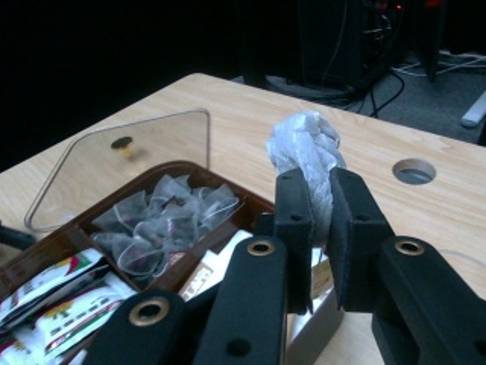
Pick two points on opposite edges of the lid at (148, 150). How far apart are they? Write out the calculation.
True span ~ 26.9 cm
Edges: (38, 194), (209, 126)
Span in pixels = sqrt((209 - 38)**2 + (194 - 126)**2) = 184 px
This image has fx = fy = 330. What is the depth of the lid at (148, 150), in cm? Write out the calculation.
Distance = focal length * true span / span in pixels = 330 * 26.9 / 184 = 48.2 cm
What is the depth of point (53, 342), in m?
0.235
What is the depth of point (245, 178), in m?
0.433
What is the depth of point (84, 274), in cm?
28.7
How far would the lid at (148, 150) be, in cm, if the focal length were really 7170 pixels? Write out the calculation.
Distance = focal length * true span / span in pixels = 7170 * 26.9 / 184 = 1048.2 cm
